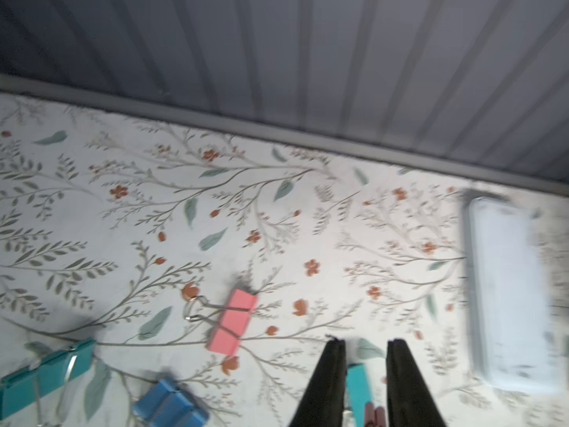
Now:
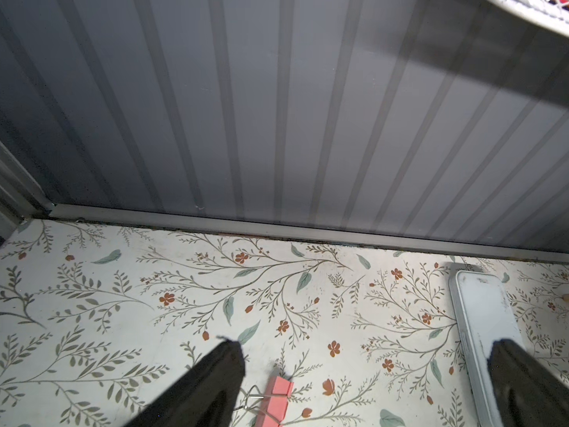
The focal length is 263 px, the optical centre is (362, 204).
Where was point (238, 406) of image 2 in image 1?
[193, 314]
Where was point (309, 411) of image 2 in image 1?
[275, 329]
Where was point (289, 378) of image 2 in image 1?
[255, 293]
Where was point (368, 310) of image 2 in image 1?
[358, 231]
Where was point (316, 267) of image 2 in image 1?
[300, 176]
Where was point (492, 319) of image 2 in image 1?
[510, 257]
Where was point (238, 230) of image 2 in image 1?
[209, 124]
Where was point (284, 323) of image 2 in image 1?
[255, 233]
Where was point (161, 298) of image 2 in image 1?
[112, 191]
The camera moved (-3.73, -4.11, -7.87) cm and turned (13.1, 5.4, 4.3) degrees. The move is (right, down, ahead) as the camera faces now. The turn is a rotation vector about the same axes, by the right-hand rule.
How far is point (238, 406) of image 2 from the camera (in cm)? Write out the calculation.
Match in image 1: (193, 314)
Lens distortion: small, but non-square pixels can throw off triangulation
Estimated depth ≈ 28.1 cm
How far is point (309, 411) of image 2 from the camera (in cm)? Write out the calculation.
Match in image 1: (275, 329)
Lens distortion: small, but non-square pixels can throw off triangulation
Estimated depth ≈ 29.5 cm
